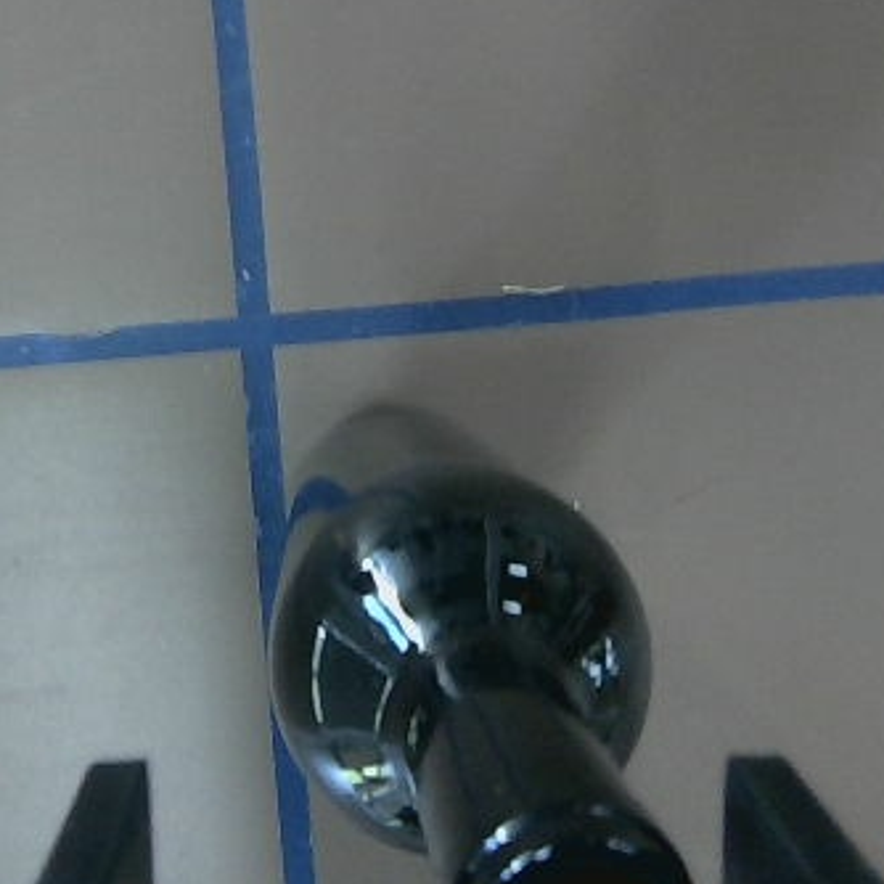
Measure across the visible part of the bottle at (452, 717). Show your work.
True size: about 7.0 cm
Opposite edges: (291, 748), (650, 680)
Apparent size = sqrt((650 - 291)^2 + (748 - 680)^2) = 365 px
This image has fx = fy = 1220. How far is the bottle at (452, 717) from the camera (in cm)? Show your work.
Depth = focal length * true size / apparent size = 1220 * 7.0 / 365 = 23.4 cm
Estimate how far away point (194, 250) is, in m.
0.373
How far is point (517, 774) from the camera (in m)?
0.154
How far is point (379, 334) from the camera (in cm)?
37.7
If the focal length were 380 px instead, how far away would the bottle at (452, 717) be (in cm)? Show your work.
Depth = focal length * true size / apparent size = 380 * 7.0 / 365 = 7.3 cm
